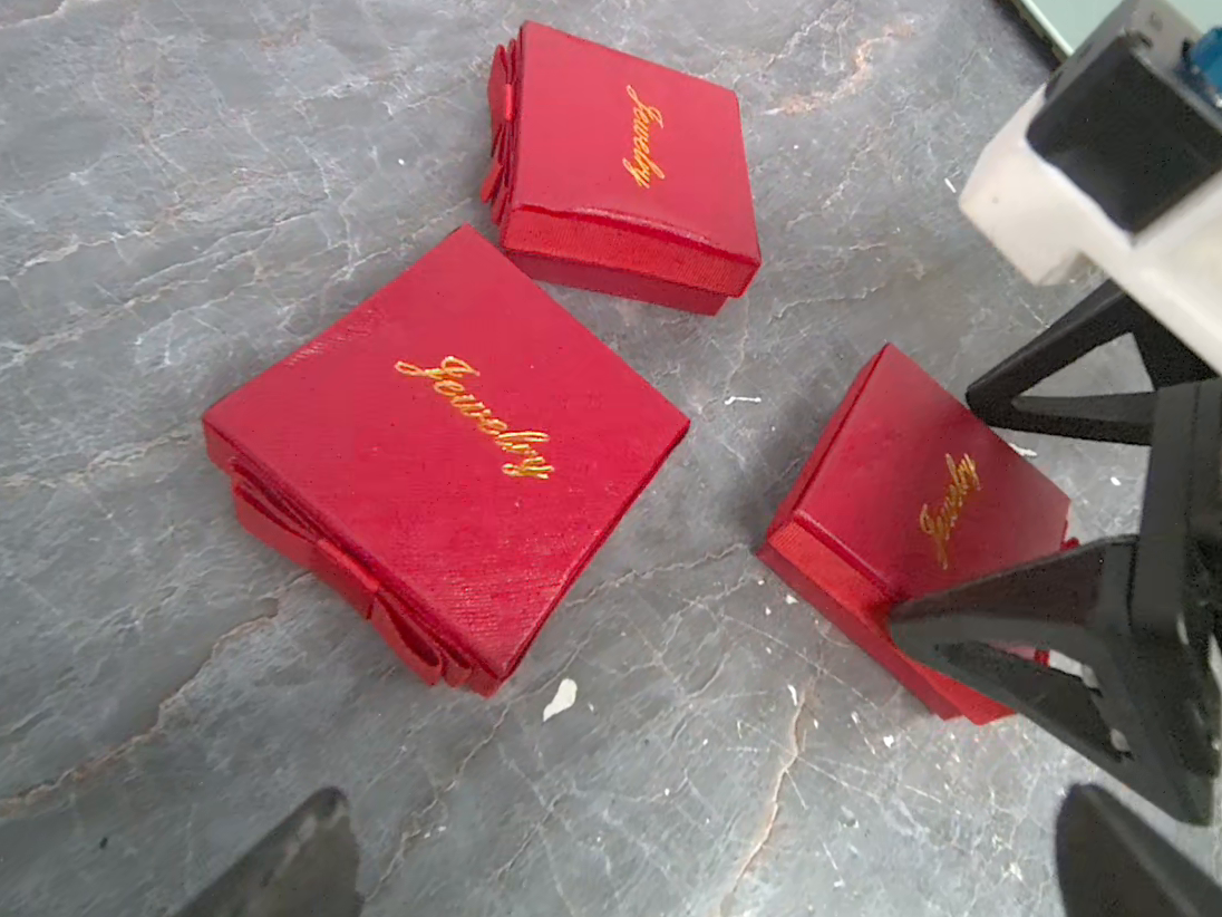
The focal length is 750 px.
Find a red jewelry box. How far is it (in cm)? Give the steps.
Location: (618, 198)
Opposite edges: (492, 142), (750, 195)
Span in pixels = sqrt((750 - 492)**2 + (195 - 142)**2) = 263 px
True span ~ 9.0 cm
Distance = focal length * true span / span in pixels = 750 * 9.0 / 263 = 25.7 cm
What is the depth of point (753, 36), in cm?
39.4
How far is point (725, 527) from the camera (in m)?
0.245
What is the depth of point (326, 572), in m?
0.167
